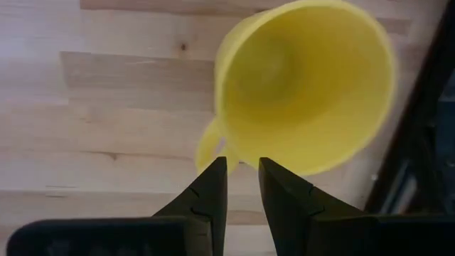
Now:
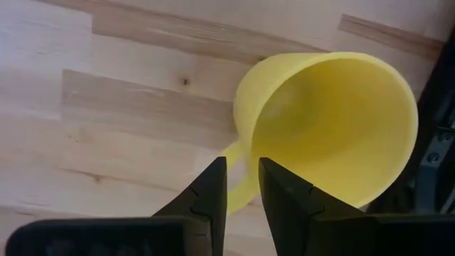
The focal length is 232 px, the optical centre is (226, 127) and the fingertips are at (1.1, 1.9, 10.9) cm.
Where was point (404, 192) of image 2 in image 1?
[423, 133]
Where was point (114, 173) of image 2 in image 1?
[127, 149]
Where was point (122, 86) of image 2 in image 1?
[122, 60]
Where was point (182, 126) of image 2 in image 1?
[186, 93]
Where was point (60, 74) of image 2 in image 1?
[59, 57]
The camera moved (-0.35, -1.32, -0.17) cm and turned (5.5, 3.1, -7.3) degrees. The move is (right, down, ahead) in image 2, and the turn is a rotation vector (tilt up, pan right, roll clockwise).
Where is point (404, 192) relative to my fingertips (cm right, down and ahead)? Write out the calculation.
Match in image 1: (423, 133)
Lens distortion: small
Corrected for the turn = (423, 133) rotated by (-5.5, -3.1, 7.3) degrees = (401, 178)
Disparity in y = 178 − 192 = -14 px
Pixels from centre = 178 − 127 = 51 px
Depth = (focal length × move down − pixels from centre × move ahead) / disparity = (232 × (-1.32) − 51 × (-0.17)) / (-14) = (-306.24 − (-8.67)) / (-14) = -297.57 / (-14) = 21.3 cm
Right of the camera ≈ 16.6 cm
Down from the camera ≈ 6.1 cm
Offset = (right, down, depth) − fingertips = (16.6, 6.1, 21.3) − (1.1, 1.9, 10.9) = (15.5, 4.2, 10.4) cm
Would the fingertips close on that exact spot? no
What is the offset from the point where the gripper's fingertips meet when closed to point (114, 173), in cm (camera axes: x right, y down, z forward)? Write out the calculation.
Match in image 1: (127, 149)
Lens distortion: small
Corrected for the turn = (127, 149) rotated by (-5.5, -3.1, 7.3) degrees = (107, 158)
Disparity in y = 158 − 173 = -15 px
Pixels from centre = 158 − 127 = 31 px
Depth = (focal length × move down − pixels from centre × move ahead) / disparity = (232 × (-1.32) − 31 × (-0.17)) / (-15) = (-306.24 − (-5.27)) / (-15) = -300.97 / (-15) = 20.1 cm
Right of the camera = (x − centre x) × depth / focal length = (114 − 226) × 20.1 / 232 = -9.7 cm
Down from the camera = (y − centre y) × depth / focal length = (173 − 127) × 20.1 / 232 = 4.0 cm
Offset = (right, down, depth) − fingertips = (-9.7, 4.0, 20.1) − (1.1, 1.9, 10.9) = (-10.8, 2.1, 9.2) cm
Would the fingertips close on that exact spot? no
